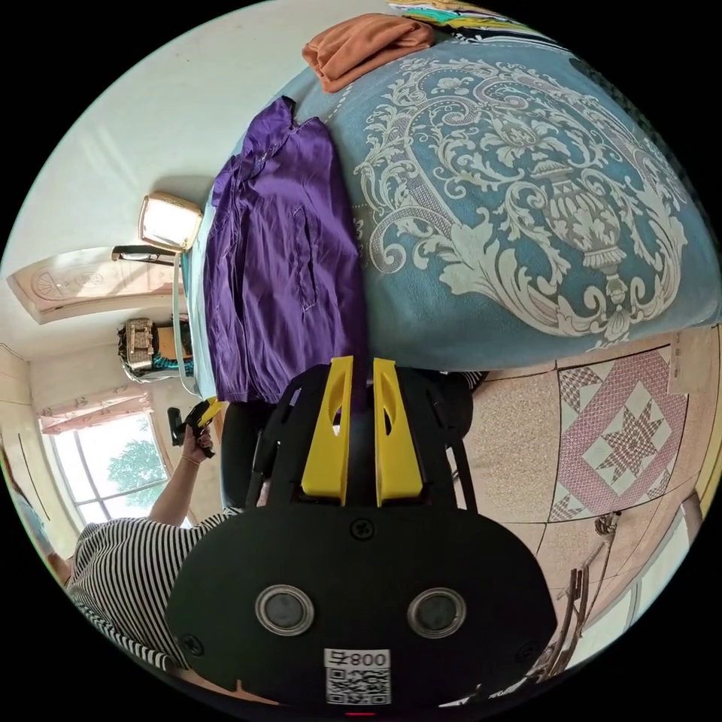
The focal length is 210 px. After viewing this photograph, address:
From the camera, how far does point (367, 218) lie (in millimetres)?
234

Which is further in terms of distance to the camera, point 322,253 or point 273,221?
point 273,221

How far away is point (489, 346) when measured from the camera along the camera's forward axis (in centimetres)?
18.3

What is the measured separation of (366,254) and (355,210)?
0.253ft

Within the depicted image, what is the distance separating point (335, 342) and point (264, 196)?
0.467m

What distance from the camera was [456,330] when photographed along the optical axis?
0.623 ft

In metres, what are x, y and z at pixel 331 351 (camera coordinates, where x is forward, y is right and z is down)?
(0.280, -0.043, -0.020)

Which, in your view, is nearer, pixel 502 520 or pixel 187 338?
pixel 502 520

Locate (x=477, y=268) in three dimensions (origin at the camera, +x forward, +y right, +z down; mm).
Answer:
(164, 105, -90)

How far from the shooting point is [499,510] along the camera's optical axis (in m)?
0.686

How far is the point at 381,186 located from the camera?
0.698ft

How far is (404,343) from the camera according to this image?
0.227m

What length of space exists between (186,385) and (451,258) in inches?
57.27

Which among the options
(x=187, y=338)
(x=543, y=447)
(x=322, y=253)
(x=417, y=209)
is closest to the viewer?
(x=417, y=209)

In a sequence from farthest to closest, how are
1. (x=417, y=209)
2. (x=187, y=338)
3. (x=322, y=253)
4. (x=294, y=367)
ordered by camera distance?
1. (x=187, y=338)
2. (x=294, y=367)
3. (x=322, y=253)
4. (x=417, y=209)

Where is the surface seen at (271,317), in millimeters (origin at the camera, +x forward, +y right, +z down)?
(373, -176, -93)

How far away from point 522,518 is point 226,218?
66.85 inches

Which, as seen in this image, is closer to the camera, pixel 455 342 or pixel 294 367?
pixel 455 342

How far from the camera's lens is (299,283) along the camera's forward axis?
30.9 cm

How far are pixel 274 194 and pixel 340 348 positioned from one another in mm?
418

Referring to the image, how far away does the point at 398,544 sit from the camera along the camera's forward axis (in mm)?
41

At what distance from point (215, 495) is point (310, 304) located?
158.06 inches

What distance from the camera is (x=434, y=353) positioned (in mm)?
216
